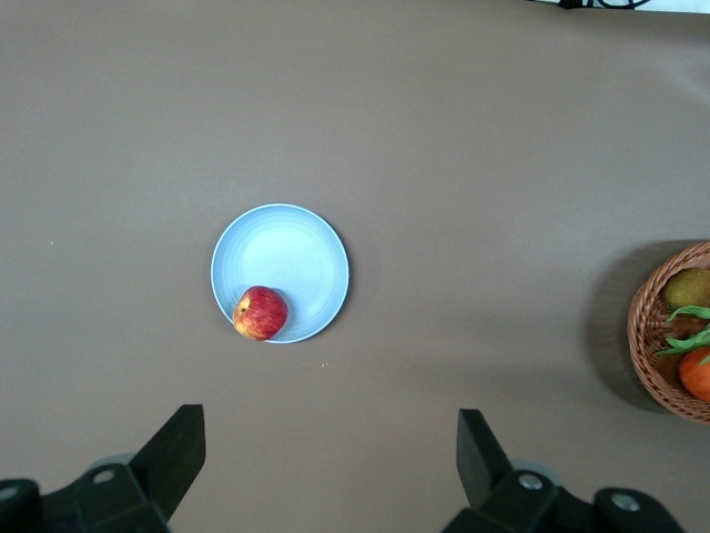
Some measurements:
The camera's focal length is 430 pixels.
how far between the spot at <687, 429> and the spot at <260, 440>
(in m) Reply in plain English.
The spot at <687, 429> and the spot at <260, 440> sit about 0.626 m from each other.

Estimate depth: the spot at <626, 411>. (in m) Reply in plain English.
The depth of the spot at <626, 411> is 0.620 m.

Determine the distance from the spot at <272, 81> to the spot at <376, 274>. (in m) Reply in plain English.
The estimated distance from the spot at <376, 274> to the spot at <272, 81> is 0.320 m.

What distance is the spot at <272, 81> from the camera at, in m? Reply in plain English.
Along the camera's viewing axis, the spot at <272, 81> is 0.625 m out.

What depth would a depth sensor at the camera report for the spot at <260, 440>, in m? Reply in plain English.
From where the picture was taken, the spot at <260, 440> is about 0.651 m away.

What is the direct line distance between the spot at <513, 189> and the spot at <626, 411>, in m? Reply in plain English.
The Euclidean distance from the spot at <513, 189> to the spot at <626, 411> measures 0.363 m.

